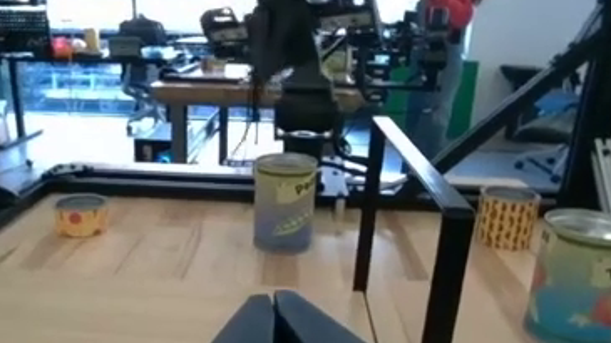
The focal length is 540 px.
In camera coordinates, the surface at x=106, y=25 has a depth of 361.0 cm.
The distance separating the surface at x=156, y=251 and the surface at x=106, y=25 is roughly 343.5 cm.
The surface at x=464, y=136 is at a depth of 76.1 cm.
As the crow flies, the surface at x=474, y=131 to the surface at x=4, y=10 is 372.0 cm.
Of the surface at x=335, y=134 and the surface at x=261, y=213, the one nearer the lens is the surface at x=261, y=213.
